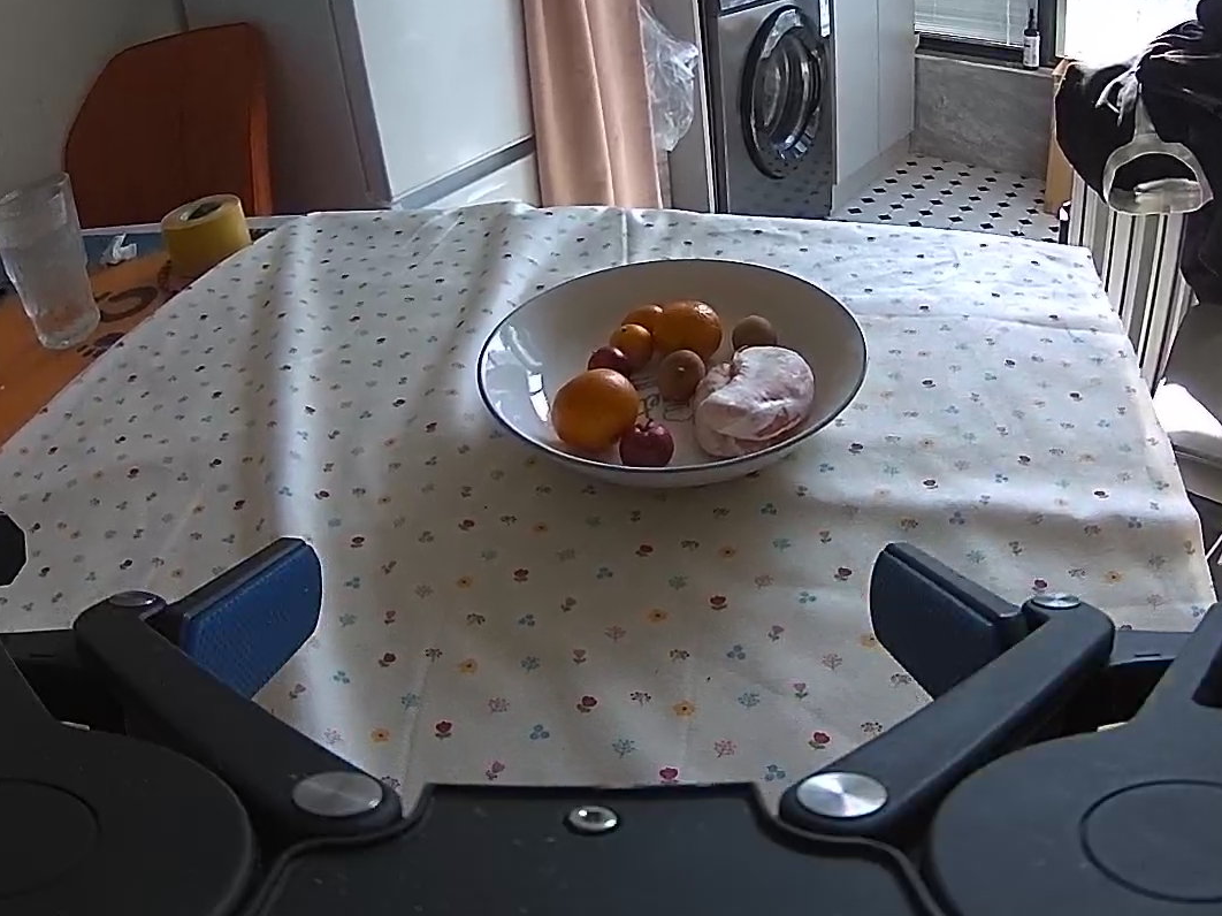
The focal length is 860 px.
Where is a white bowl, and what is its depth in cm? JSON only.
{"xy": [543, 342], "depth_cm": 50.9}
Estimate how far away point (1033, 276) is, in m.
0.56
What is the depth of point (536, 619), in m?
0.35
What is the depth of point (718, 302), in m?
0.53
